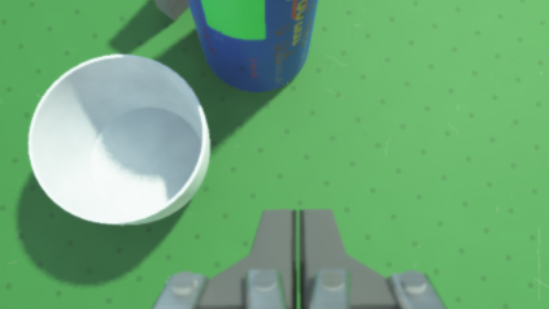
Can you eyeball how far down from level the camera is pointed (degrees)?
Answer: roughly 77°
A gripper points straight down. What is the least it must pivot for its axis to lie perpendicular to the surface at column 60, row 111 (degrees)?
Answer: roughly 86°
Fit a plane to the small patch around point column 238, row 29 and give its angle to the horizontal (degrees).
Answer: roughly 90°
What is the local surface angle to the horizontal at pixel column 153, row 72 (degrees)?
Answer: roughly 87°
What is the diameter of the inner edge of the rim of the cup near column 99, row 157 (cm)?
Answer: roughly 7.9 cm
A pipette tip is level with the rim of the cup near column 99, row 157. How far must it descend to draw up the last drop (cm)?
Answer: roughly 5.4 cm
